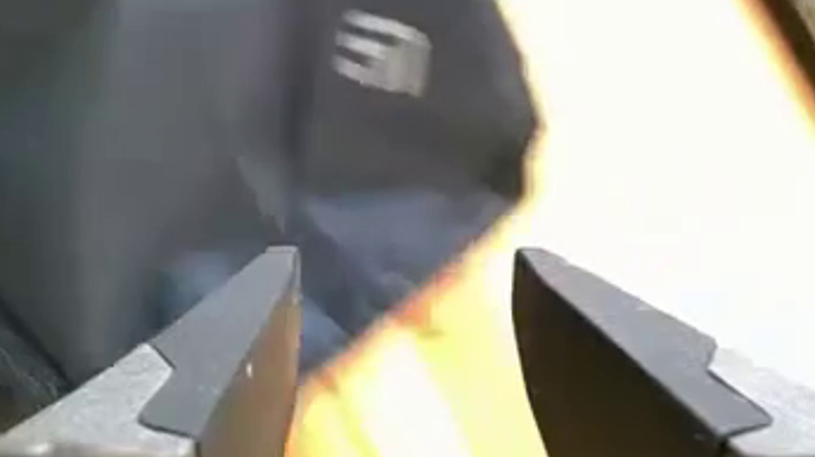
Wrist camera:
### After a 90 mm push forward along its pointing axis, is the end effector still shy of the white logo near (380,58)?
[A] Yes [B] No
A

